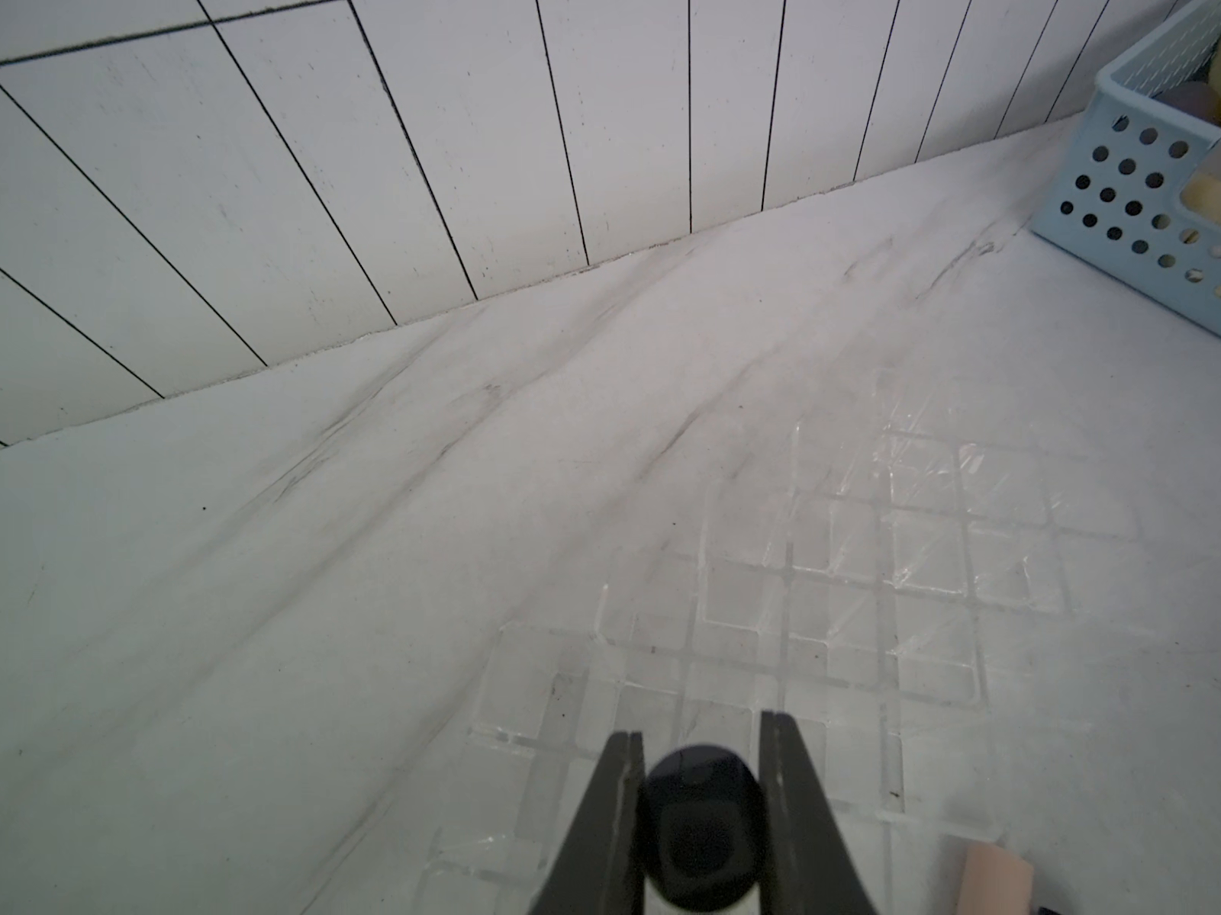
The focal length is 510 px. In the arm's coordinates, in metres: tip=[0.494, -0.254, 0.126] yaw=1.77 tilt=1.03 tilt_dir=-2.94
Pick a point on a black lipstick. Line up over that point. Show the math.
Black lipstick: at (700, 833)
Where the gripper would land: (669, 750)
Gap right in the picture ≈ 0.005 m
Gap up in the picture ≈ -0.011 m
Picture right, in the arm's axes = (cos(yaw), sin(yaw)) = (cos(1.77), sin(1.77)) = (-0.198, 0.980)
Picture up, in the arm's axes = (-sin(yaw), cos(yaw)) = (-0.980, -0.198)
Move = gap right × picture right + gap up × picture up = 0.005 × (-0.198, 0.980) + (-0.011) × (-0.980, -0.198) = (0.010, 0.007) m
Goal = tip + move = (0.494, -0.254) + (0.010, 0.007) = (0.504, -0.247) m
Distance to move = √(0.010² + 0.007²) = 0.012 m
Already lined up (within 0.02 m)? 0.012 < 0.02, so yes
